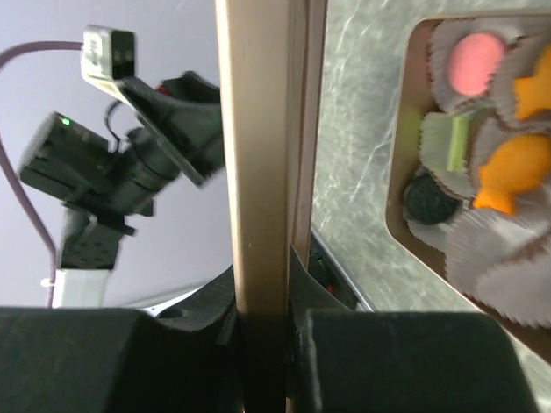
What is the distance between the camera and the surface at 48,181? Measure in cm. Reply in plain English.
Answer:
32 cm from the camera.
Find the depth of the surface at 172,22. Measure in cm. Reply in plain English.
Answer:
The depth is 58 cm.
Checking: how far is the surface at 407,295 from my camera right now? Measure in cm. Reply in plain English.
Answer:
Estimated at 41 cm.
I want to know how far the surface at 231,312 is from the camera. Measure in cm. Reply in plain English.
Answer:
That's 8 cm.
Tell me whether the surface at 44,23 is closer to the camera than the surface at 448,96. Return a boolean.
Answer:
false
